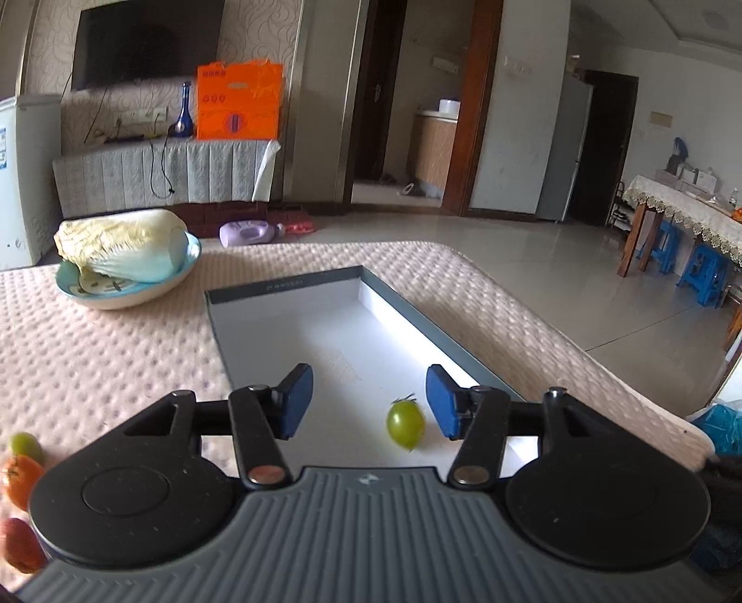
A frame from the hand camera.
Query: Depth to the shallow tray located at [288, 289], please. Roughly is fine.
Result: 13 in
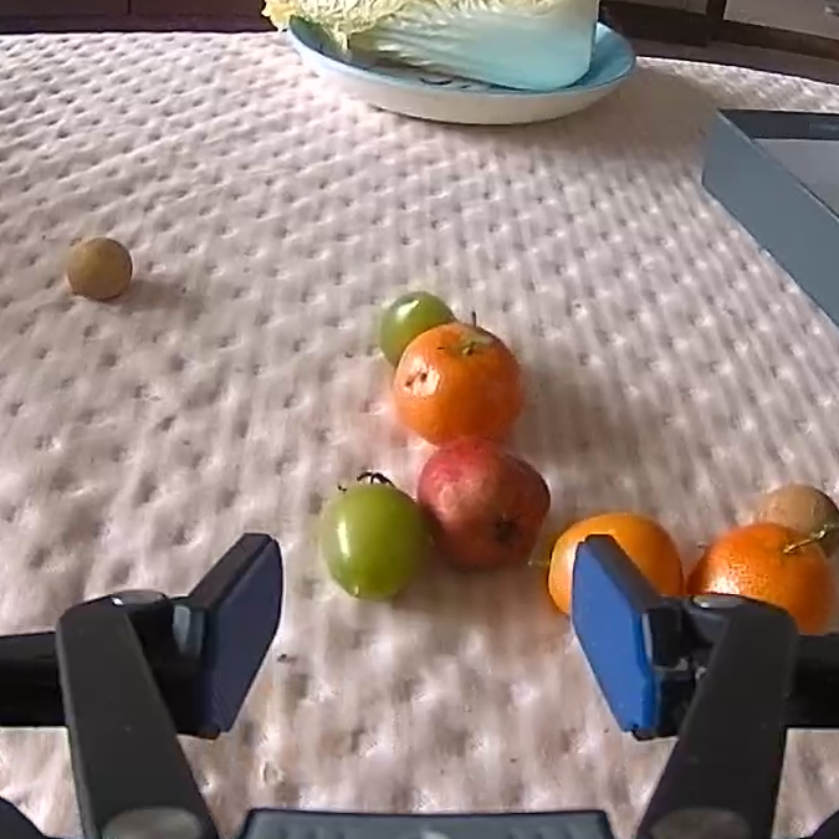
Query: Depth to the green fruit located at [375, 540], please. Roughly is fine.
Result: 9 in
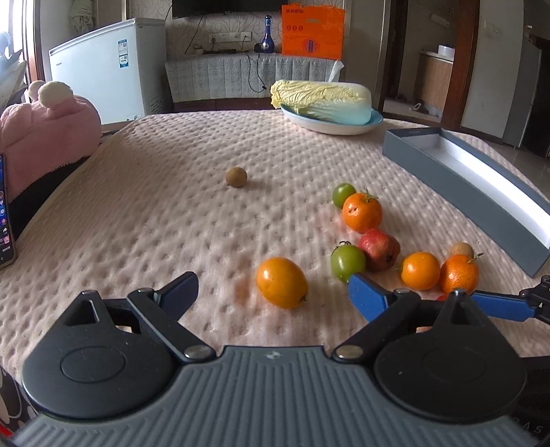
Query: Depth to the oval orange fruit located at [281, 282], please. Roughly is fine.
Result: 6 in
